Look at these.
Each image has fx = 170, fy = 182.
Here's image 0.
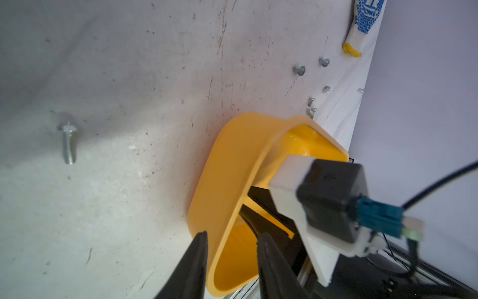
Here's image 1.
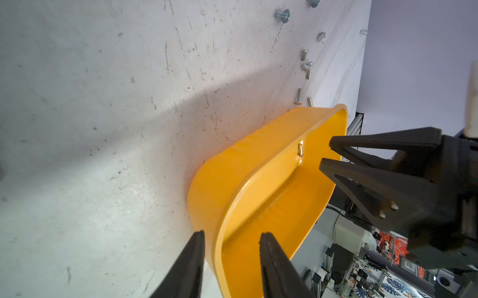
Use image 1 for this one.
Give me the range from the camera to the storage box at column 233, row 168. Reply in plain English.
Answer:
138 mm or so.
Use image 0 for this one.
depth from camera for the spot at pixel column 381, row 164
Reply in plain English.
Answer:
564 mm.
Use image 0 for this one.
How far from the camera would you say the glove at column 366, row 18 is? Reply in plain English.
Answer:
Estimated at 300 mm.
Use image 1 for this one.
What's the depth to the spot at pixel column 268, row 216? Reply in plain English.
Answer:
I'd say 266 mm.
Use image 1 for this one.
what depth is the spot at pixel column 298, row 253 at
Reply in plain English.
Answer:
Maybe 469 mm.
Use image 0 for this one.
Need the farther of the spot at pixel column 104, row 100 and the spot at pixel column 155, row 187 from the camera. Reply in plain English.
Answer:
The spot at pixel column 155, row 187, I'd say.
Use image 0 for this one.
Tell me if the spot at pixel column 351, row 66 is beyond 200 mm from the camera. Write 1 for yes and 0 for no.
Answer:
1
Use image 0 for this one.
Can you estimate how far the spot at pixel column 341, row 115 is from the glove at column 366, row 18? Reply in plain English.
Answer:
Approximately 181 mm.
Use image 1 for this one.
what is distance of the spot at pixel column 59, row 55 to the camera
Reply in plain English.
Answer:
I'd estimate 86 mm.
